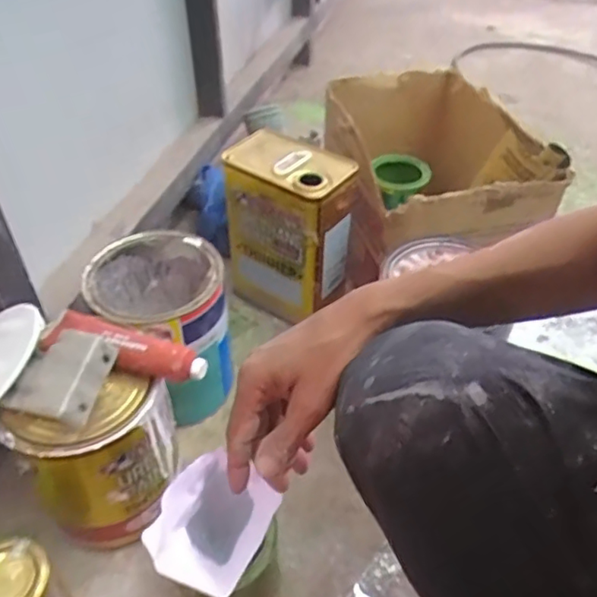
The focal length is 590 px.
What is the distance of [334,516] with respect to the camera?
0.694m

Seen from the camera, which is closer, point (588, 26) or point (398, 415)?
point (398, 415)

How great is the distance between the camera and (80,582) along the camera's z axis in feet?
2.076

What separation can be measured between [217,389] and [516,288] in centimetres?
44.7

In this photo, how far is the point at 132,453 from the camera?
1.864 feet

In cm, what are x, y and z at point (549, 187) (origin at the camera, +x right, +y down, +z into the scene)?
(31.2, -13.7, 72.8)

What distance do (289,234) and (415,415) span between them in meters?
0.488

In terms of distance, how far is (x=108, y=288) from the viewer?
776mm

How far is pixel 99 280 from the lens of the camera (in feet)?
2.401

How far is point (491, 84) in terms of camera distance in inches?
57.68

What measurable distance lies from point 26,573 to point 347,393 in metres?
0.359

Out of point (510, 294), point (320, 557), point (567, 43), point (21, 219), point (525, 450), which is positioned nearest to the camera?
point (525, 450)

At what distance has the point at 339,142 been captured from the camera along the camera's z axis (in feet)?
2.733

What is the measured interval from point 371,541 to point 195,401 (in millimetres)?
277

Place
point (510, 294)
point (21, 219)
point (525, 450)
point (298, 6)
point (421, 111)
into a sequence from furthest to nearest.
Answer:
point (298, 6)
point (421, 111)
point (21, 219)
point (510, 294)
point (525, 450)

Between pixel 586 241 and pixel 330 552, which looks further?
pixel 330 552

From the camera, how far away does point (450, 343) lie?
0.352 meters

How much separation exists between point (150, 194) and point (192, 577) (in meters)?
0.617

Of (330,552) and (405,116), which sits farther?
(405,116)

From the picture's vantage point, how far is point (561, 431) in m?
0.340

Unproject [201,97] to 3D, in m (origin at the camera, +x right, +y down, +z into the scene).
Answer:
(-0.187, -0.389, 1.135)

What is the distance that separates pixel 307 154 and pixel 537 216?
31.5 cm

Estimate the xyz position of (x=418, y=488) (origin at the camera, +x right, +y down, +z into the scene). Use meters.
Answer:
(0.067, 0.106, 0.329)
